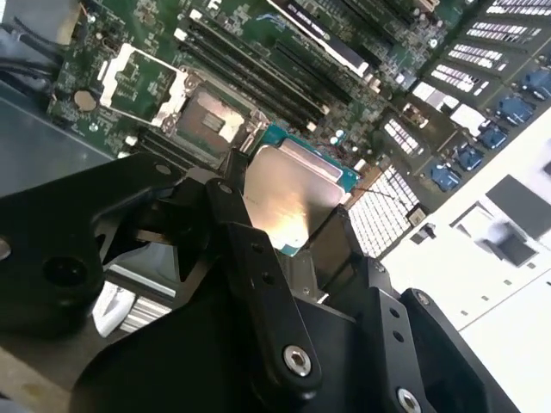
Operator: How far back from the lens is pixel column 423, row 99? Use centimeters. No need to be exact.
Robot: Somewhere near 30 centimeters.
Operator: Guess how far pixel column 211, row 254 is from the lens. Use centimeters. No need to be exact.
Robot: Maybe 9 centimeters.
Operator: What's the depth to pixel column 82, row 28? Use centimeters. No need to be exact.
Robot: It's 30 centimeters away.
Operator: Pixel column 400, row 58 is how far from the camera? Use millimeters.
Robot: 316 millimeters, roughly.
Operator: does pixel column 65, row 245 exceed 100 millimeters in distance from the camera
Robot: no
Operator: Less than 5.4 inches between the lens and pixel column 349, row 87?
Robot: no
